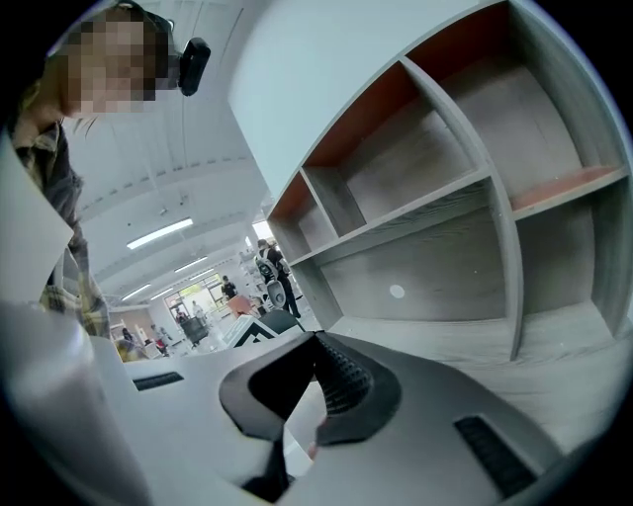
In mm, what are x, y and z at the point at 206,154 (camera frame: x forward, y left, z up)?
(1505, 1490, 1398)

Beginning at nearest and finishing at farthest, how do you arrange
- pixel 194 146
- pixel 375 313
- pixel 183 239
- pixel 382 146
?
pixel 382 146 → pixel 375 313 → pixel 194 146 → pixel 183 239

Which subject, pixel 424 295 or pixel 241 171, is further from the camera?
pixel 241 171

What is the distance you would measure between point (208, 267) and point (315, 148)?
4.735 m

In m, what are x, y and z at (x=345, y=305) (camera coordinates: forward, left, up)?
(0.645, -0.131, -0.217)

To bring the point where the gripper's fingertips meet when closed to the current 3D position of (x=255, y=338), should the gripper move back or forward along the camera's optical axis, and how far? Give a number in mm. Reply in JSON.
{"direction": "forward", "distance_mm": 91}

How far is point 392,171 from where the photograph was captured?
30.6 cm

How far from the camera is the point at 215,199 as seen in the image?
2.484 m

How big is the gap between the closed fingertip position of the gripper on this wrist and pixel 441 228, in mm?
356

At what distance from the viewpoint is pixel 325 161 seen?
0.354m

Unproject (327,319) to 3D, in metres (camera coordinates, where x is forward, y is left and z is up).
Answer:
(0.631, -0.051, -0.275)

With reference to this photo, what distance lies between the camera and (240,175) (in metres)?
2.283

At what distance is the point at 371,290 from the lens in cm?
50.6

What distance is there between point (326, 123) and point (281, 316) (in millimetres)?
1172

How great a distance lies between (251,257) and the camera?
3.924 meters

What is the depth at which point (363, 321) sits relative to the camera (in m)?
0.561

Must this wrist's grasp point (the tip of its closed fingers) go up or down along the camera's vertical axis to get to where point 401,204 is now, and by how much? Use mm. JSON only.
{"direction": "up", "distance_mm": 184}

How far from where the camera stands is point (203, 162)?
1.592 metres

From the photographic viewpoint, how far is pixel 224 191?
2422 millimetres

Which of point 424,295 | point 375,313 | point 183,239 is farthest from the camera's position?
point 183,239

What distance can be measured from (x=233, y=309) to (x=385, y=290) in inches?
167.69

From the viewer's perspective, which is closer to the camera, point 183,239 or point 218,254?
point 183,239

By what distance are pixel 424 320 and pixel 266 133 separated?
3.219 feet

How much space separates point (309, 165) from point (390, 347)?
54.4cm

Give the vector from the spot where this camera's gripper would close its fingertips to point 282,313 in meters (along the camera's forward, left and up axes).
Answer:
(1.003, 0.258, -0.386)

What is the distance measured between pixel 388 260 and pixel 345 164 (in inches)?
12.06

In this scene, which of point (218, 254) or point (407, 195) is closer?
point (407, 195)
